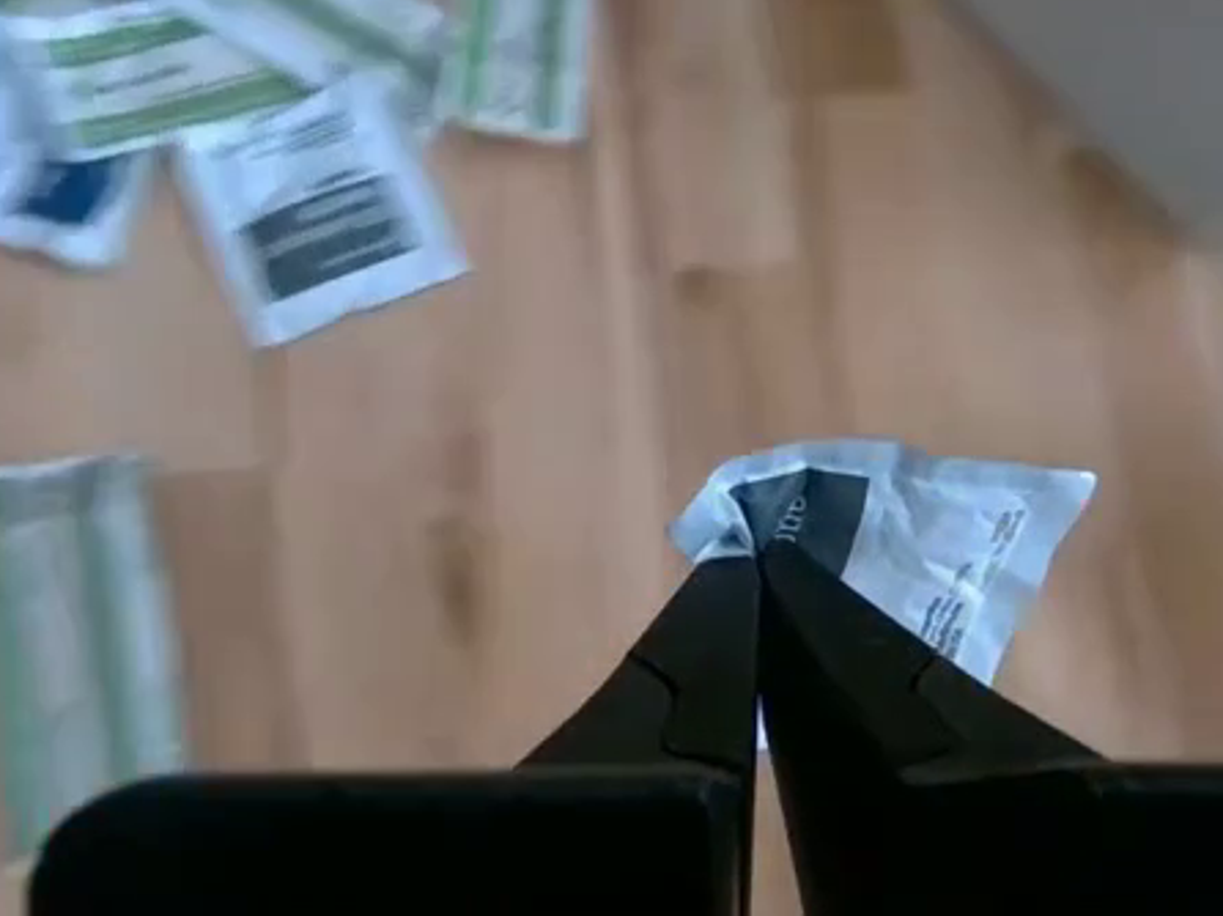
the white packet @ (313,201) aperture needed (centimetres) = 5.3
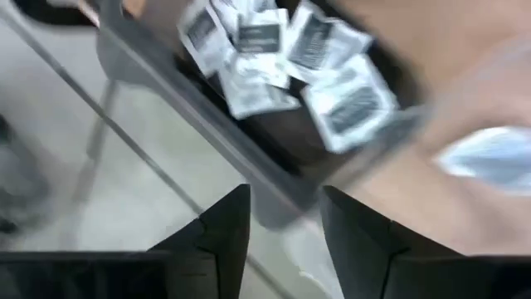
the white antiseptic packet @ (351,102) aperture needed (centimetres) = 5.9
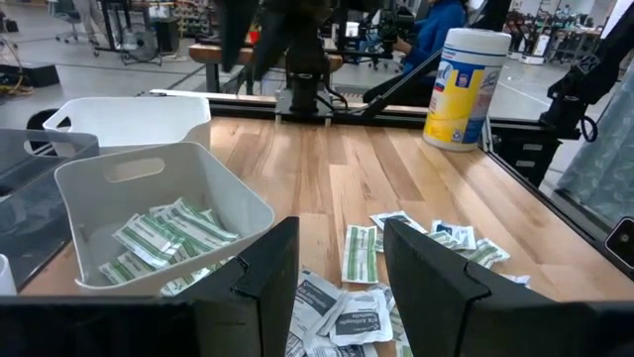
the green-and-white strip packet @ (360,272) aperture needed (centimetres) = 3.4
